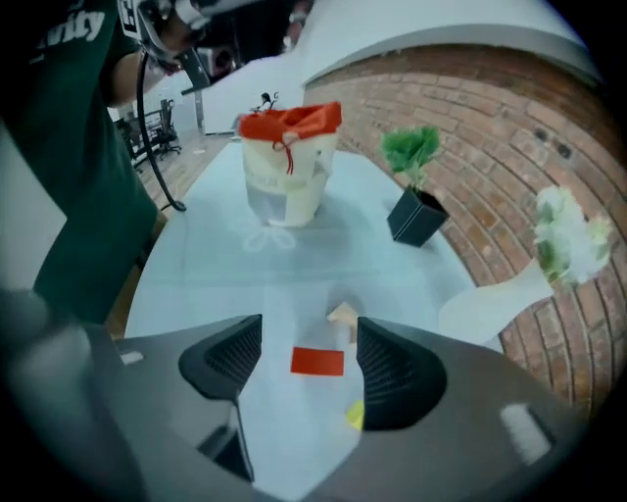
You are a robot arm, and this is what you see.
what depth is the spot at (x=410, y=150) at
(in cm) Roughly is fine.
24 centimetres

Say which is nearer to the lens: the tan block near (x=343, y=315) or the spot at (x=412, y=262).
The tan block near (x=343, y=315)

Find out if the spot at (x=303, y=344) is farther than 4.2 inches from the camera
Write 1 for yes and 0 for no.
1

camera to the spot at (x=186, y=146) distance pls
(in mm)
2589 millimetres

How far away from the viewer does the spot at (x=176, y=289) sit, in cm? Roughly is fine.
19 centimetres

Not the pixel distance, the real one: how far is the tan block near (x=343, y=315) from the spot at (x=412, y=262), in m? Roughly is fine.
0.24 metres

